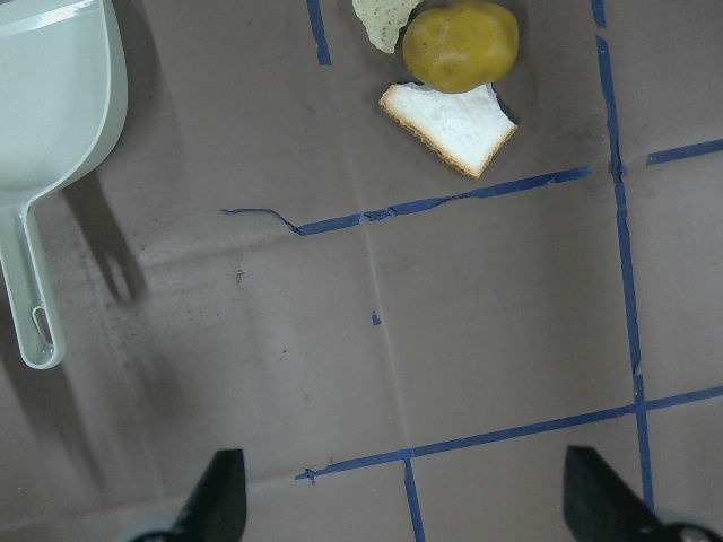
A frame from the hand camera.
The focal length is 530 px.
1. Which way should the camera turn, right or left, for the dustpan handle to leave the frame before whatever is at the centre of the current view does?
right
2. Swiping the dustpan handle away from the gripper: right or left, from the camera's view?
left
